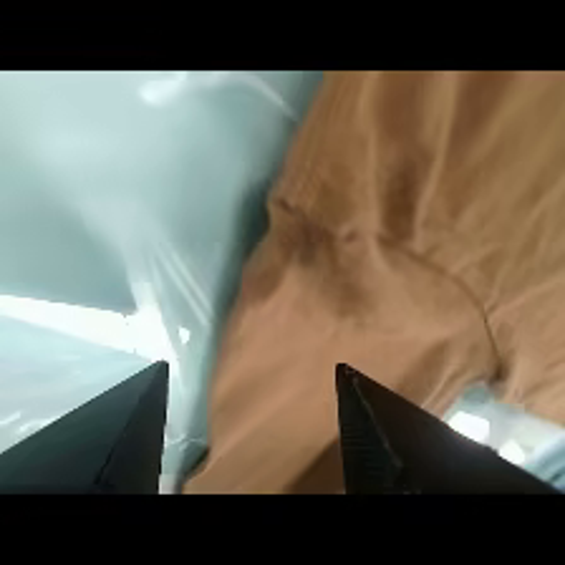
What's the distance to the spot at [46, 336] from the camera position? Answer in a sentence.
Answer: I'd say 0.166 meters.
In this photo, does the spot at [500, 414] lie less than 0.7 meters from the point the shot was taken from? Write 1 for yes and 0 for no.
Answer: 1
Which is farther out, the spot at [213, 296] or the spot at [127, 268]? Answer in a sentence.
Answer: It's the spot at [213, 296].
Relative to the spot at [276, 145], how far back does the spot at [387, 225] sit? Answer in a sentence.
Answer: It's 0.051 meters deeper.
Say the depth of the spot at [495, 341]. Tell me briefly.
Answer: Looks like 0.338 meters.
How far off is the spot at [46, 336] from the spot at [495, 341]? Answer in a sentence.
Answer: They're about 0.256 meters apart.
What's the length of the vector from the spot at [127, 268] to the spot at [213, 296]? Tell me briefly.
Answer: Around 0.035 meters, point to point.
